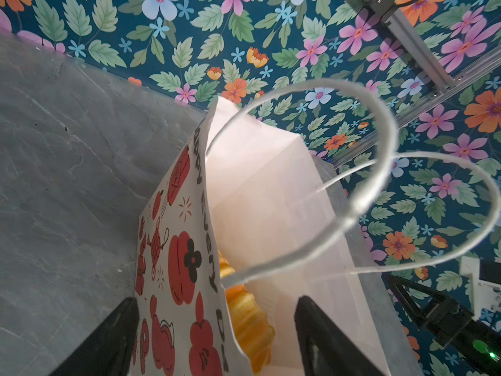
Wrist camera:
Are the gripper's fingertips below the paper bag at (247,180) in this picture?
Yes.
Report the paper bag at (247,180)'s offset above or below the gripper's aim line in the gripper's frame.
3.9 cm down.
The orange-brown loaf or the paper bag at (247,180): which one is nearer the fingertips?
The orange-brown loaf.
